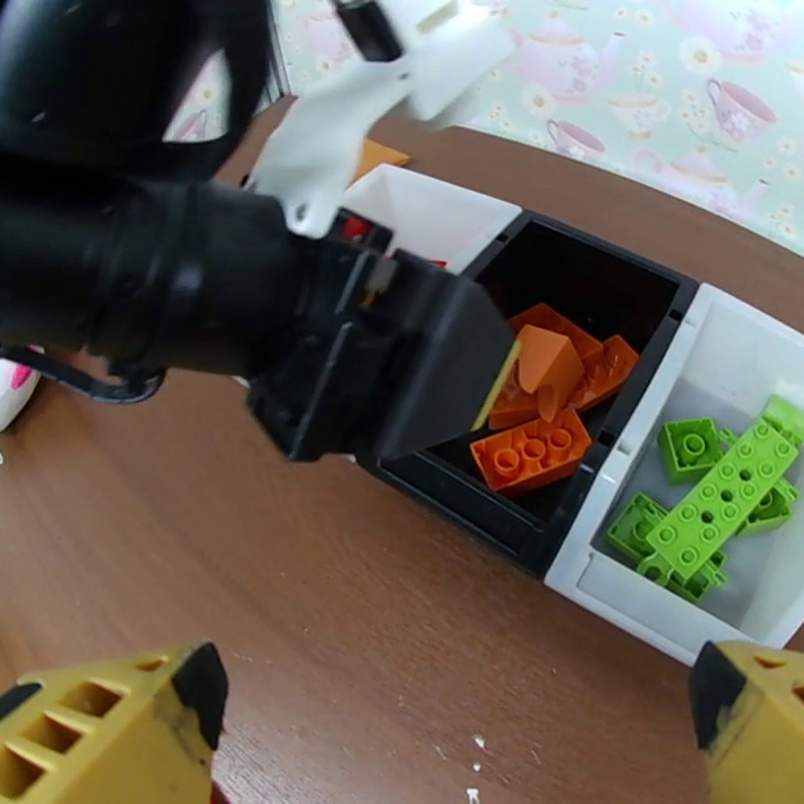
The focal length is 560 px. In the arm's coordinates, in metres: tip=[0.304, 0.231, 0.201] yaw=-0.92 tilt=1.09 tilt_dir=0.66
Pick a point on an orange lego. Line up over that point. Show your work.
Orange lego: at (521, 459)
Spot straight below the gripper: (487, 726)
Offset right in the image ≈ 0.021 m
Offset up in the image ≈ 0.142 m
Image right, in the arm's axes = (cos(yaw), sin(yaw)) = (cos(-0.92), sin(-0.92)) = (0.606, -0.796)
Image up, in the arm's axes = (-sin(yaw), cos(yaw)) = (0.796, 0.606)
Move = offset right × image right + offset up × image up = 0.021 × (0.606, -0.796) + 0.142 × (0.796, 0.606) = (0.126, 0.069) m
Goal = tip + move = (0.304, 0.231) + (0.126, 0.069) = (0.430, 0.300) m
Distance to move = √(0.126² + 0.069²) = 0.144 m
Lined up already (within 0.02 m)? 0.144 ≥ 0.02, so no
